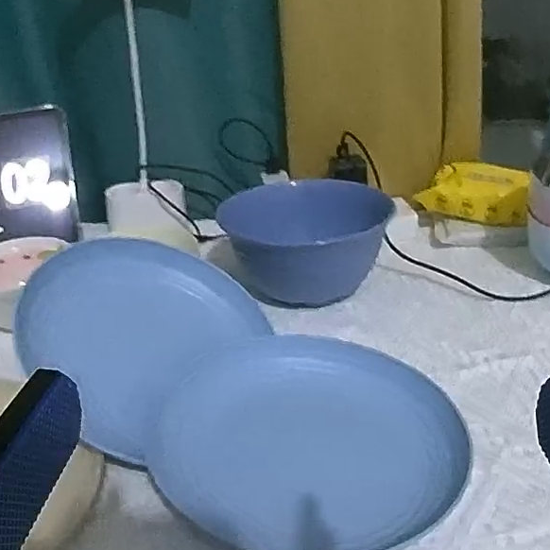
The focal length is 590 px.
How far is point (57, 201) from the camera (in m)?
0.636
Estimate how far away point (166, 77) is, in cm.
65.6
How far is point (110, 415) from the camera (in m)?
0.337
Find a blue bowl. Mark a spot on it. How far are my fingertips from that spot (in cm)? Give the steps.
Where the fingertips would meet: at (311, 365), depth ≈ 12.9 cm
Blue bowl: at (295, 225), depth ≈ 60.5 cm
Forward = object depth - fingertip depth = 60.5 - 12.9 = 47.6 cm
Right of the fingertips ≈ -1.3 cm
Down from the fingertips ≈ -1.5 cm
Straight-line distance = √(forward² + right² + down²) = √(47.6² + (-1.3)² + (-1.5)²) = 47.6 cm
